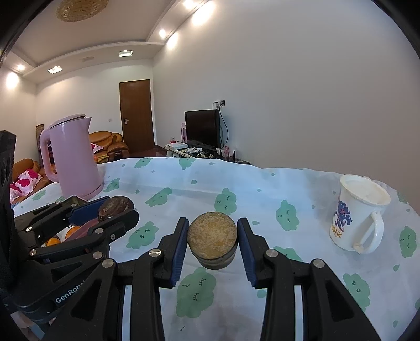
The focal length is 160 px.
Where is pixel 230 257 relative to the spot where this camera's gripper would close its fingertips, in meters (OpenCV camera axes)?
(0.012, 0.019, -0.022)

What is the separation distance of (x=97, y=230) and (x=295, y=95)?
4.452 feet

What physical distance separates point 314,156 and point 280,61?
2.748 ft

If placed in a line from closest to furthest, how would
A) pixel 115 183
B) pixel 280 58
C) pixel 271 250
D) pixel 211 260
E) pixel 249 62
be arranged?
pixel 271 250
pixel 211 260
pixel 115 183
pixel 280 58
pixel 249 62

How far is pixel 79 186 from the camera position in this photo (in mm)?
316

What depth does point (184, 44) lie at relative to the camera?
6.487 feet

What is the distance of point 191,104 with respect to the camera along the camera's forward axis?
224.7 centimetres

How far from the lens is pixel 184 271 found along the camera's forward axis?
0.177 meters

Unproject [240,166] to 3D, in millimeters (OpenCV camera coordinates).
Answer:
(62, -30, 348)

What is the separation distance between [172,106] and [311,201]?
122.99 inches

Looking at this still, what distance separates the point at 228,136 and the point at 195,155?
0.430 metres

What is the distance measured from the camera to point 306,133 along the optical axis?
1.037 metres

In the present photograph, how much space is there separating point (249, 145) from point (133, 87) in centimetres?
375.5

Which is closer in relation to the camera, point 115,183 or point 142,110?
point 115,183

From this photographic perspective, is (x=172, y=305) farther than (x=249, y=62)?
No

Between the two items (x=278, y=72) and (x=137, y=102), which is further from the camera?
(x=137, y=102)

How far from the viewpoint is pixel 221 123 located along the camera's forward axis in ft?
5.886

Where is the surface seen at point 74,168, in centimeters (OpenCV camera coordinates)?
(-35.2, -3.2, 30.0)

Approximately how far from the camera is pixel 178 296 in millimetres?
144

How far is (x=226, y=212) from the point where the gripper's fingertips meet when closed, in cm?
16.7

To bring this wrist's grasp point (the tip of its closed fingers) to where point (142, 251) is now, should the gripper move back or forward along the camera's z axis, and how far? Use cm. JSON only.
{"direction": "forward", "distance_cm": 7.4}

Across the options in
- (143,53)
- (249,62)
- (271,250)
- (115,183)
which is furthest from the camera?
(143,53)

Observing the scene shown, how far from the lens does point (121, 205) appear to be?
0.136 metres

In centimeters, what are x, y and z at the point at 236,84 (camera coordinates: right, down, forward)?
(24.9, -100.8, 145.1)

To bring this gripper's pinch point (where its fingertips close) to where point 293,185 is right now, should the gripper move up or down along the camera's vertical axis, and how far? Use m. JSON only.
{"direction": "up", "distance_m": 0.026}

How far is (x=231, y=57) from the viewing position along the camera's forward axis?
4.496 ft

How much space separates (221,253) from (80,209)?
140 millimetres
